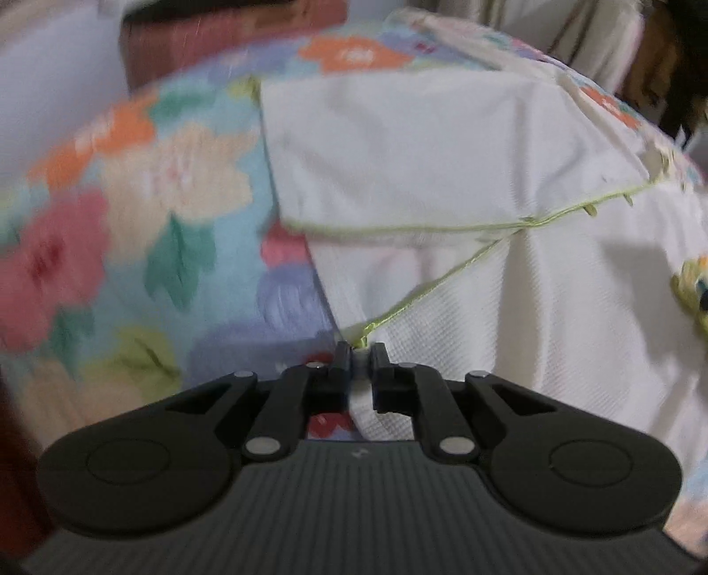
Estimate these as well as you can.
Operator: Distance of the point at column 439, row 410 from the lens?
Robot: About 76 mm.
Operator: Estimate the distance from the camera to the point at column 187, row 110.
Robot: About 297 mm.
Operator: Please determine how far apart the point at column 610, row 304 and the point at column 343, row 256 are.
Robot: About 212 mm.
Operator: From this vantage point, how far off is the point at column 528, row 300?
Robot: About 199 mm.
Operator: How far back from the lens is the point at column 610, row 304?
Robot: About 205 mm.
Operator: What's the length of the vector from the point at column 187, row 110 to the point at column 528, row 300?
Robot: About 384 mm.
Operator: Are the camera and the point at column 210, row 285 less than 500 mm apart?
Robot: Yes.
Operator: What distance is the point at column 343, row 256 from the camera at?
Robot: About 206 mm.
